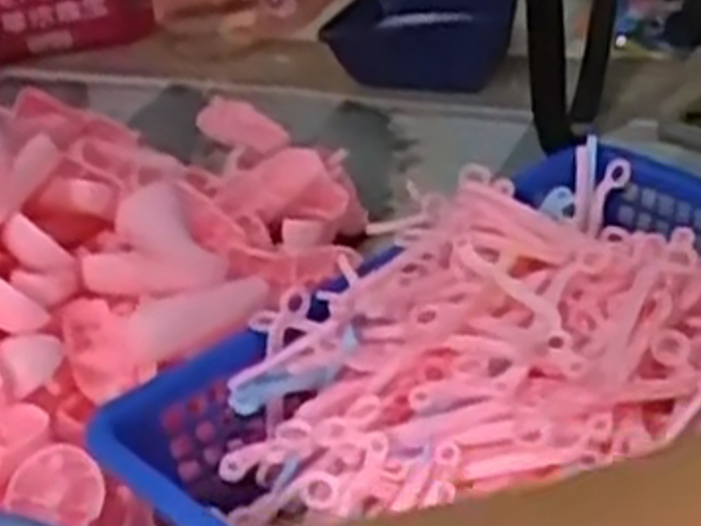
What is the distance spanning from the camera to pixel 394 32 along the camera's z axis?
0.861 meters

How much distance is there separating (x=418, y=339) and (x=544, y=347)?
5.2cm

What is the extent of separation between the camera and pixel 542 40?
67.4cm

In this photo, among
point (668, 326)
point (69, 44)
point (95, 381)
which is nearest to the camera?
point (668, 326)

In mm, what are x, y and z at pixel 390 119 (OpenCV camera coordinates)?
(25, -88, 839)

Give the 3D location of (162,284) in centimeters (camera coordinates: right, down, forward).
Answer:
(-7.8, 0.9, 58.4)

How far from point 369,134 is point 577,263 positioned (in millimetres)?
325

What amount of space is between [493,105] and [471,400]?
37.0cm

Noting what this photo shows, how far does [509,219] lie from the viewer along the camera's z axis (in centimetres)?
55.8

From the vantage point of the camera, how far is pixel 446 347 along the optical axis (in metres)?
0.507

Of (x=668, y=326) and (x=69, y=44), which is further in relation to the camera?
(x=69, y=44)

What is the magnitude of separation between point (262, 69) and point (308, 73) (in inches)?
1.46

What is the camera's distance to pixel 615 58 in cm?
88.7

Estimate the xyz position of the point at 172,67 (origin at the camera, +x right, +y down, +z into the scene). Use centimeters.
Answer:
(-12.1, -13.3, 93.7)

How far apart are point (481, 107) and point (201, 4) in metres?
0.242

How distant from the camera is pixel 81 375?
22.42 inches

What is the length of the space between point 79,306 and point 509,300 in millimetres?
195

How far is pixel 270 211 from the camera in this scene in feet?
2.205

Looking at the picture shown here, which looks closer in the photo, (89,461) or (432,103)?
(89,461)

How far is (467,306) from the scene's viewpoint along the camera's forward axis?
1.694 ft

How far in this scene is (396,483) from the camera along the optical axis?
1.597 feet

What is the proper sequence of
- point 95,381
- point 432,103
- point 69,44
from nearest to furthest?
point 95,381 < point 432,103 < point 69,44
